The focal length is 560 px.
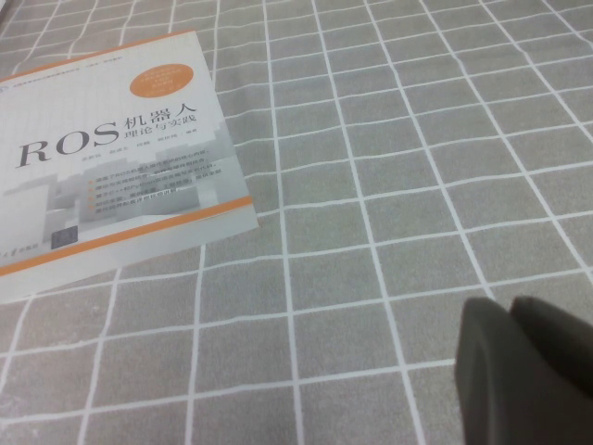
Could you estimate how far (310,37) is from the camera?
1.545 feet

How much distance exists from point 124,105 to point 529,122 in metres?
0.27

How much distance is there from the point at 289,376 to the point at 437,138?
181 mm

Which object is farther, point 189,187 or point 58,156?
point 58,156

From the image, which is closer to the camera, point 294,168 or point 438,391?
point 438,391

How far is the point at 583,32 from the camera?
40.6 centimetres

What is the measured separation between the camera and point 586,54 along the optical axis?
15.17 inches

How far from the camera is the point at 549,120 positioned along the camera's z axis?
33.8cm

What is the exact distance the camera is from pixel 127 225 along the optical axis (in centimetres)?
30.8

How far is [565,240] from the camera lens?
0.27 m

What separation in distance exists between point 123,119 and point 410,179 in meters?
0.20

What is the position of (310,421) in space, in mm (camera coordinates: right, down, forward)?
(9, 77, 226)

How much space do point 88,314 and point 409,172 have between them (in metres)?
0.19

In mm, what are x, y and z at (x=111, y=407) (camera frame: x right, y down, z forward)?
(-78, 78, 248)

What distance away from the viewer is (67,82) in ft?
1.41

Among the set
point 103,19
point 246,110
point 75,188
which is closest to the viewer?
point 75,188

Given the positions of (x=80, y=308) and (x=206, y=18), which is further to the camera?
(x=206, y=18)

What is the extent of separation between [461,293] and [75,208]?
0.22 metres

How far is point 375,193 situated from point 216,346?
0.13 m

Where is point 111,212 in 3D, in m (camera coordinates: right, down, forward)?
(-0.100, -0.009, 0.317)

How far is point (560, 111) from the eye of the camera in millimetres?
344

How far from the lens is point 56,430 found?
0.24 metres

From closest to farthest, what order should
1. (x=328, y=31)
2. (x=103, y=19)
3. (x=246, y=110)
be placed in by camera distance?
1. (x=246, y=110)
2. (x=328, y=31)
3. (x=103, y=19)
